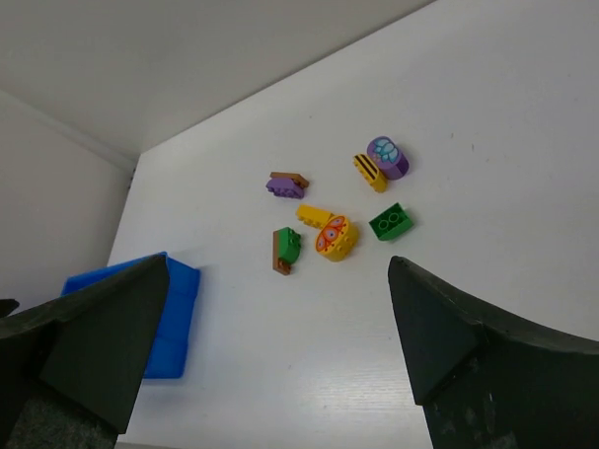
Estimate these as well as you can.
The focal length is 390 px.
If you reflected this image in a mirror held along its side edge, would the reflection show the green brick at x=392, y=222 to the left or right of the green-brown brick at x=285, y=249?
Left
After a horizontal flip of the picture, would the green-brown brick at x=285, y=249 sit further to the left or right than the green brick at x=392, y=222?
Right
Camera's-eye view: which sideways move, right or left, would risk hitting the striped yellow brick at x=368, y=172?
Right
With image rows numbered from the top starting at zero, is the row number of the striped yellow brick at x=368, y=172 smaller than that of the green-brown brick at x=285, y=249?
Yes
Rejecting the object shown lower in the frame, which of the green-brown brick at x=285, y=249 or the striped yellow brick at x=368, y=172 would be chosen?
The striped yellow brick
